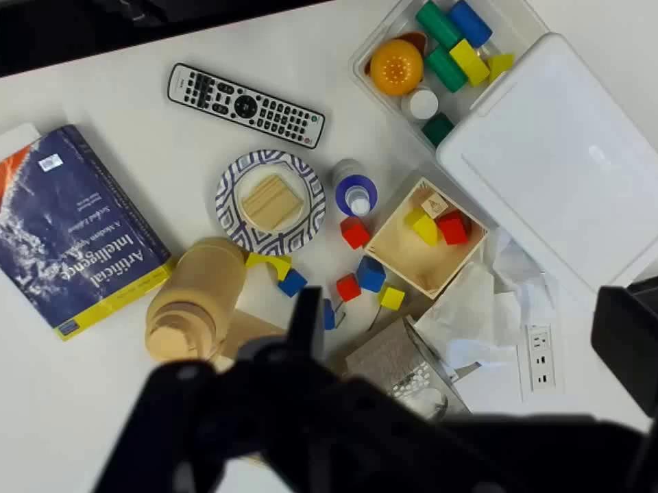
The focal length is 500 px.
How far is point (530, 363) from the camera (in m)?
0.858
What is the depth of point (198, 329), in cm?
53.7
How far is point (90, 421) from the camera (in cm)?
80.9
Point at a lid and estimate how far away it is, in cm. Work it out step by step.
Position in the image: (554, 163)
Edges: (509, 232), (629, 119)
Apparent size = √((629 - 509)² + (232 - 119)²) = 165 px
True size ≈ 19.9 cm
Depth = focal length · true size / apparent size = 500 · 19.9 / 165 = 60.3 cm
